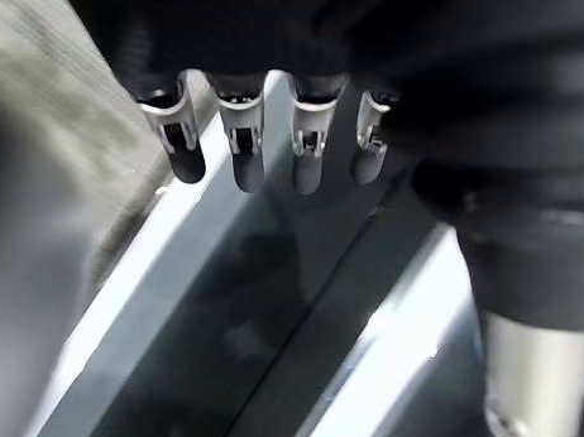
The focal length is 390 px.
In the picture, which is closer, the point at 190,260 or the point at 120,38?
the point at 120,38

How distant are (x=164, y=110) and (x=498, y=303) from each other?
0.371ft

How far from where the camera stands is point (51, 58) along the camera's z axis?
53.6 cm

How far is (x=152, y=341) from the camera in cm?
51.4

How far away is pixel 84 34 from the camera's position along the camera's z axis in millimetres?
550

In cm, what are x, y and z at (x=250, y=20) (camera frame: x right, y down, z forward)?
(-0.7, -3.3, 7.3)

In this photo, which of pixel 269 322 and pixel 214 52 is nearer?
pixel 214 52

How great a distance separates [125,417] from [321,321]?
31.4 cm

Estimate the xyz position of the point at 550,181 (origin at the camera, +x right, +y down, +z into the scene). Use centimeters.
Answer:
(2.8, -0.4, 4.4)

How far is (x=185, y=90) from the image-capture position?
0.126m

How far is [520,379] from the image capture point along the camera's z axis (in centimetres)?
5.8

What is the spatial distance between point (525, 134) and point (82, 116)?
614 millimetres

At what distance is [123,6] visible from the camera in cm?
7.6

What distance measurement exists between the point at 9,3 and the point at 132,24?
0.563 meters

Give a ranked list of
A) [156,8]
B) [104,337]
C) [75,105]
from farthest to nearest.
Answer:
[75,105] > [104,337] > [156,8]

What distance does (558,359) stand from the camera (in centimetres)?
5.2

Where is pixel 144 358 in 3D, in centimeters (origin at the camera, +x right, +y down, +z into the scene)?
(-19.7, 18.7, 51.4)

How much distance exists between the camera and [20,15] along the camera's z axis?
515 mm

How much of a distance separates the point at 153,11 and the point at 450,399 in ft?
1.141

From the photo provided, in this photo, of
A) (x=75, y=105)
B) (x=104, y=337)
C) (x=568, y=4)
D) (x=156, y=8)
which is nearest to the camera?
(x=568, y=4)

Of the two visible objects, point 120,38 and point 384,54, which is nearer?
point 384,54

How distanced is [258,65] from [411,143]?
0.043m

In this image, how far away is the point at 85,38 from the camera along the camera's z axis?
55.1cm
